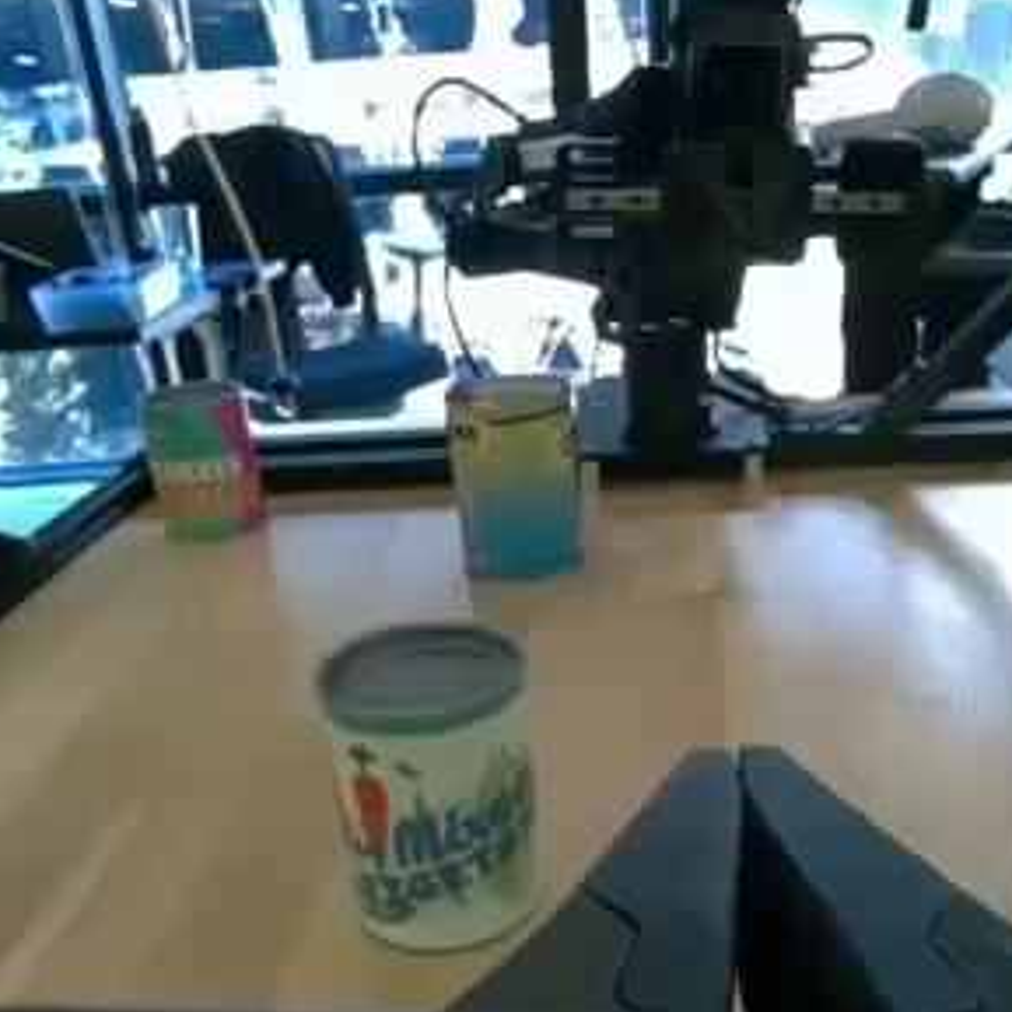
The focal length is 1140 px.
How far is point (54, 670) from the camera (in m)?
0.548
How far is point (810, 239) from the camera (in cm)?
60.8
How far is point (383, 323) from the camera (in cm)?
289.8
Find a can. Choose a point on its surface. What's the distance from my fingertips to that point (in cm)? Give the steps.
Where the fingertips would meet: pixel (727, 796), depth ≈ 11.0 cm
Can: pixel (421, 688), depth ≈ 34.2 cm
Forward = object depth − fingertip depth = 34.2 − 11.0 = 23.2 cm
Right of the fingertips ≈ -7.1 cm
Down from the fingertips ≈ 0.8 cm
Distance = √(forward² + right² + down²) = √(23.2² + (-7.1)² + 0.8²) = 24.3 cm
